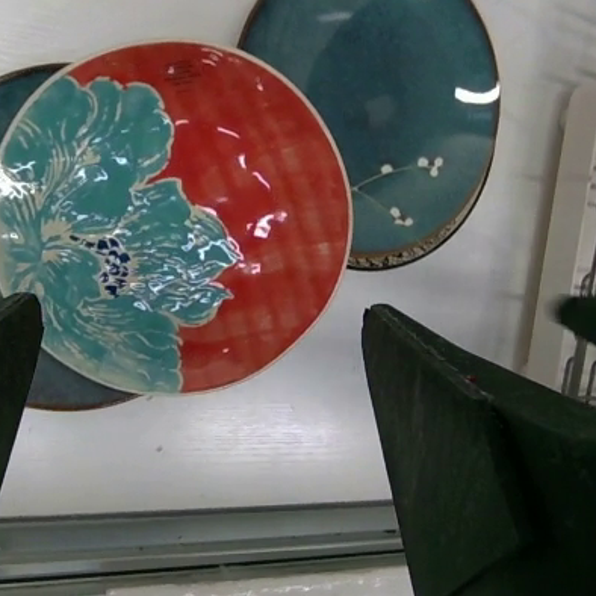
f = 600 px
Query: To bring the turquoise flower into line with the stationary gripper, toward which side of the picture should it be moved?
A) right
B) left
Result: A) right
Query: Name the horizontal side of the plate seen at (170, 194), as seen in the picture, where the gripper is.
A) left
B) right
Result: B) right
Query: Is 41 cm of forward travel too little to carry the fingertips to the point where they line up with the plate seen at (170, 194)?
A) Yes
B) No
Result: B) No
